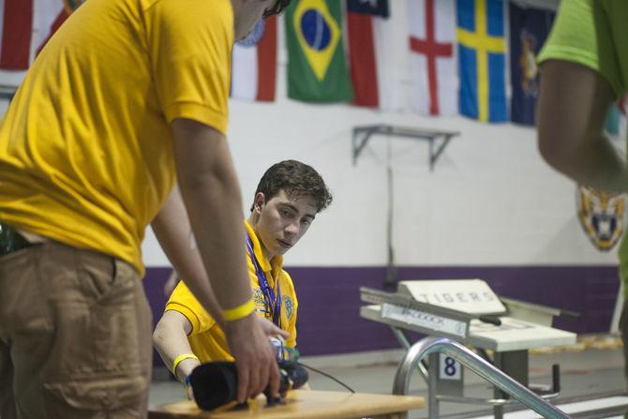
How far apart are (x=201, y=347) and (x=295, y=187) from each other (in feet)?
1.95

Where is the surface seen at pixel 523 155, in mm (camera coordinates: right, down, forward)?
(2410, -625, 9883)

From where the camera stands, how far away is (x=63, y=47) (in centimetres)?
149

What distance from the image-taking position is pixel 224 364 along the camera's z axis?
1.49 meters

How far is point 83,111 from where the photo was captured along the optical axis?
4.71ft

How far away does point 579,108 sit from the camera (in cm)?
119

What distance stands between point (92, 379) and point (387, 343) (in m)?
7.47

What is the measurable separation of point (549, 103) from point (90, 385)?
82cm

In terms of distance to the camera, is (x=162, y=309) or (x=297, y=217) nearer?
(x=297, y=217)

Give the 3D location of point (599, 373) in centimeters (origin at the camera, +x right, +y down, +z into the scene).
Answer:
(249, 143, 750)

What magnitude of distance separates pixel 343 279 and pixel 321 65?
206 centimetres

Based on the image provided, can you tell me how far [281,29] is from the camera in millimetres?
7910

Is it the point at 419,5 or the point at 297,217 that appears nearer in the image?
the point at 297,217

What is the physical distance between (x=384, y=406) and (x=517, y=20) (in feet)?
28.9

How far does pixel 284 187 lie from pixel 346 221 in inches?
221

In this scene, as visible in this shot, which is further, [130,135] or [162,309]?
[162,309]

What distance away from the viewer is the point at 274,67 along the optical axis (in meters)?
7.78

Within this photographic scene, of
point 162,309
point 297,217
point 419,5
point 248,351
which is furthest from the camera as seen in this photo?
point 419,5

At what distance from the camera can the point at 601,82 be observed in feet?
3.92

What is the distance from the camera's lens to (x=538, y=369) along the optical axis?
7.62 metres

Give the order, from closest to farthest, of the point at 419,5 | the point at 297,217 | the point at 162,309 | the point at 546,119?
the point at 546,119 < the point at 297,217 < the point at 162,309 < the point at 419,5

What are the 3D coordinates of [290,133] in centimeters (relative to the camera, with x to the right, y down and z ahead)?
(-22, -70, 796)

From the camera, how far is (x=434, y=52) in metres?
8.95
